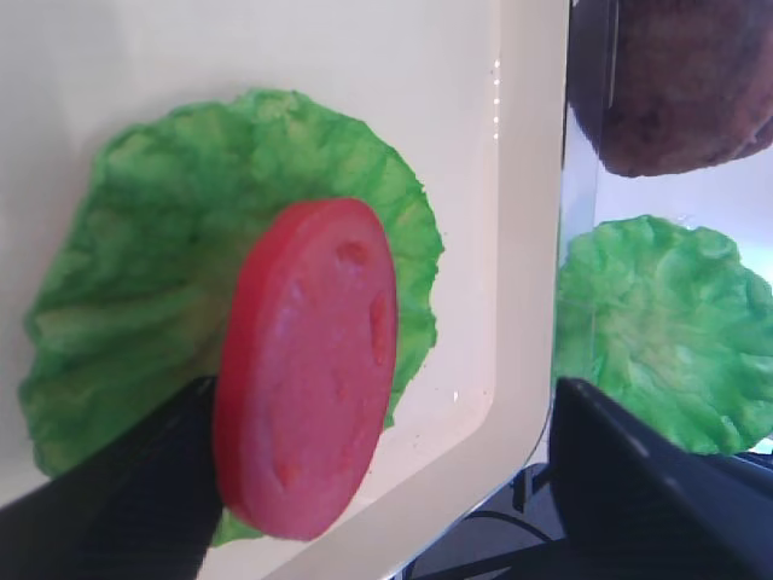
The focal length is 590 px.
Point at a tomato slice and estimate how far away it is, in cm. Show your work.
Location: (308, 364)
Endpoints: (273, 535), (341, 199)
Size in the image = sqrt((341 - 273)^2 + (535 - 199)^2) = 343 px
True size: about 6.8 cm
Depth = focal length * true size / size in the image = 590 * 6.8 / 343 = 11.7 cm
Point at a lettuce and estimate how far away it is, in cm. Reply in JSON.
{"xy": [158, 278], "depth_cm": 13.5}
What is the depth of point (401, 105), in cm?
19.9
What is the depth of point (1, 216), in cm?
12.8
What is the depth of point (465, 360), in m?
0.258
